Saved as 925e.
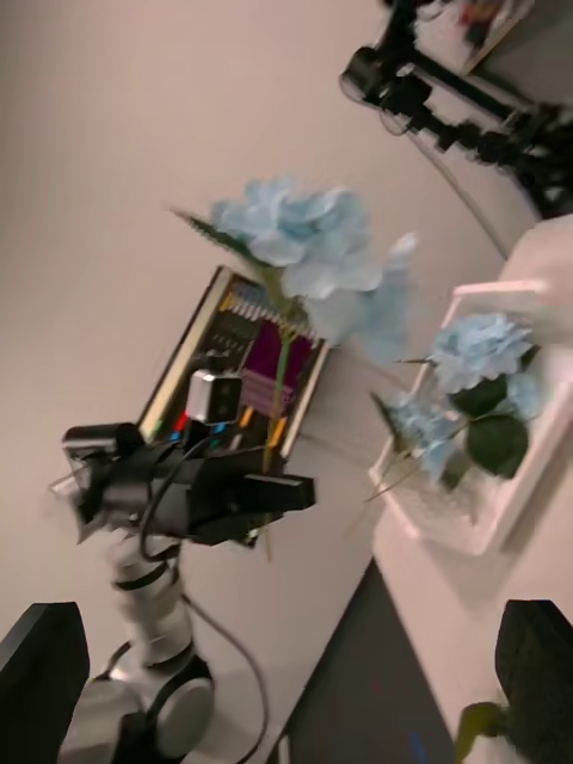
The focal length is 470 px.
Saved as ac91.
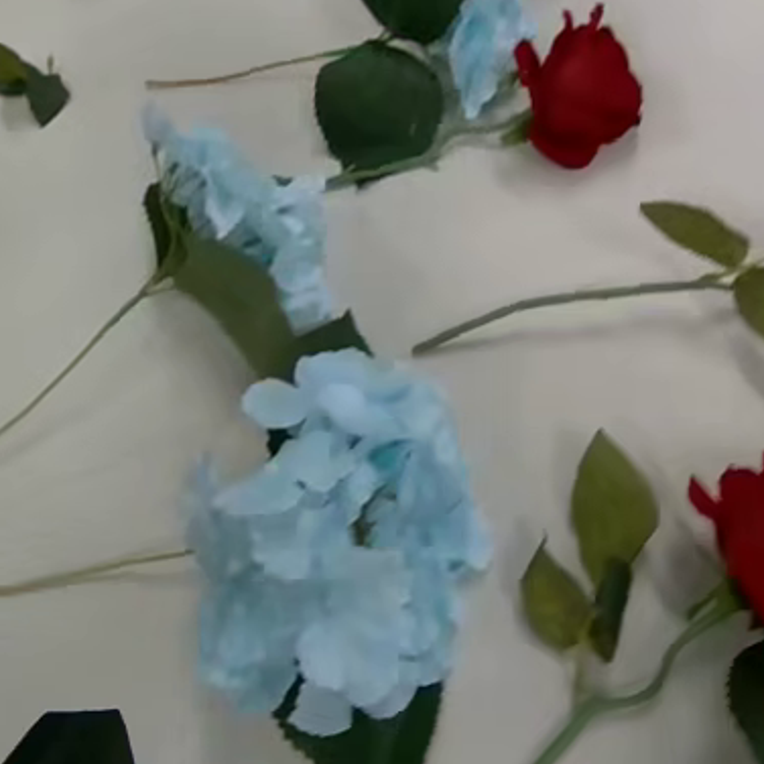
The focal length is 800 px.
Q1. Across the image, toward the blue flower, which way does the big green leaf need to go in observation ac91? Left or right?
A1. Left.

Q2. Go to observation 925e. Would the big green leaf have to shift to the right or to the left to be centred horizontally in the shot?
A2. Left.

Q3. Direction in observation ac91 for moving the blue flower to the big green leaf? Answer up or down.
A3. Down.

